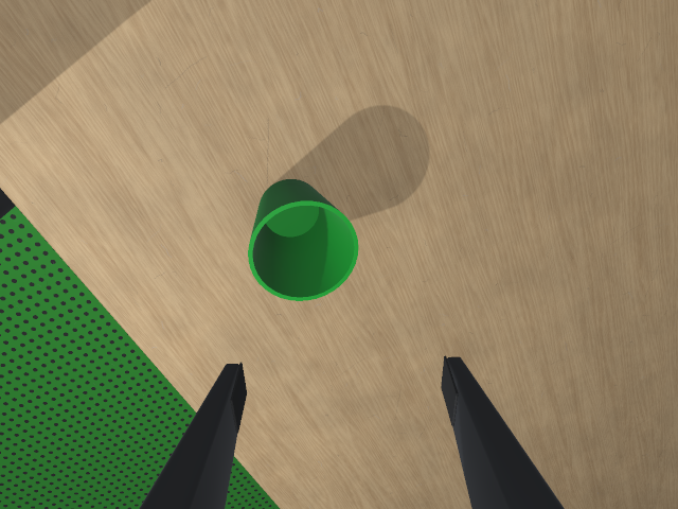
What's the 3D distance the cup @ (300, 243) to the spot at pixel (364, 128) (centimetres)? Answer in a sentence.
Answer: The real-world distance between the cup @ (300, 243) and the spot at pixel (364, 128) is approximately 10.3 centimeters.
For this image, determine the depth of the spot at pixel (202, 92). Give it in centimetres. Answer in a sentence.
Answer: The spot at pixel (202, 92) lies at roughly 32.3 centimeters from the camera.
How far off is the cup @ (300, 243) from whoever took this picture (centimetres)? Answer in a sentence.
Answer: The estimated depth of the cup @ (300, 243) from the camera is 37.3 centimeters.
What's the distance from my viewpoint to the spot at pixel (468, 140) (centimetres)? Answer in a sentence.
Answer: The picture puts the spot at pixel (468, 140) at a depth of 38.0 centimeters.
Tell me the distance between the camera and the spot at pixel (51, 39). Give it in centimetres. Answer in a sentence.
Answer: The distance from the camera to the spot at pixel (51, 39) is 29.2 centimeters.
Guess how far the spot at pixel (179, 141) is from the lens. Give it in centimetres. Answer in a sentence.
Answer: Looking through the camera, the spot at pixel (179, 141) is about 33.4 centimeters away.
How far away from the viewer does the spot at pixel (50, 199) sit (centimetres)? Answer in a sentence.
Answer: From the viewpoint of this photo, the spot at pixel (50, 199) is 33.4 centimeters away.
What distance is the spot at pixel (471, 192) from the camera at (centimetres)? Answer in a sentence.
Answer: The range from the camera to the spot at pixel (471, 192) is 40.2 centimeters.
